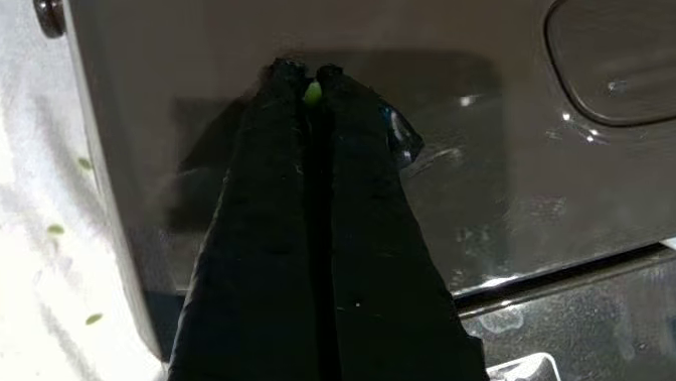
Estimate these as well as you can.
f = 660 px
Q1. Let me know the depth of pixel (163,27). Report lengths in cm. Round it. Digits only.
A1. 18

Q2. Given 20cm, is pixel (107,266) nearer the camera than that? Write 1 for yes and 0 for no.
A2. 0

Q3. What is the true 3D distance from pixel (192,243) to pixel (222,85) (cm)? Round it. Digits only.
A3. 4

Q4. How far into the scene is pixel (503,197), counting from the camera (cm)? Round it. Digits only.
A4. 17

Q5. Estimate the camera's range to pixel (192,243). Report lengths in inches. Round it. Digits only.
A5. 6

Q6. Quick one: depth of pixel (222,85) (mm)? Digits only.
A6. 175

